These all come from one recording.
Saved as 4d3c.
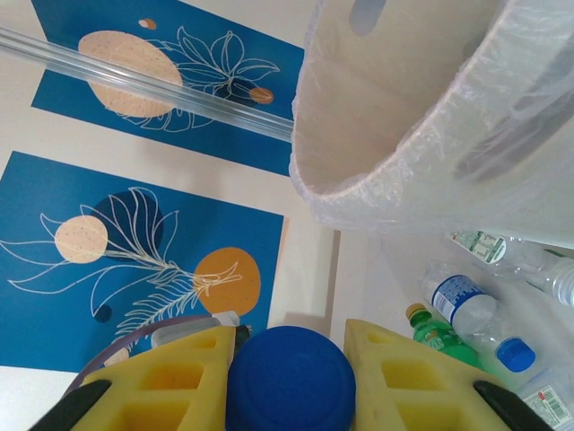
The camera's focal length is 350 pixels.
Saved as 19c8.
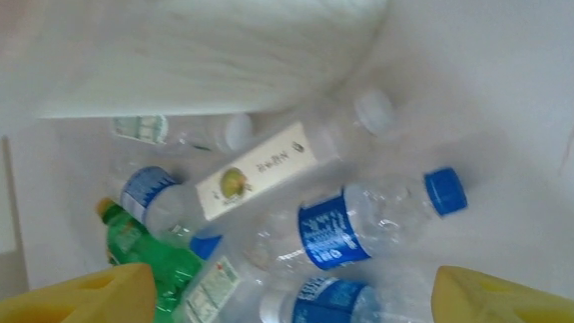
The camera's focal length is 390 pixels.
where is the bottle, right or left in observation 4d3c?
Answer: right
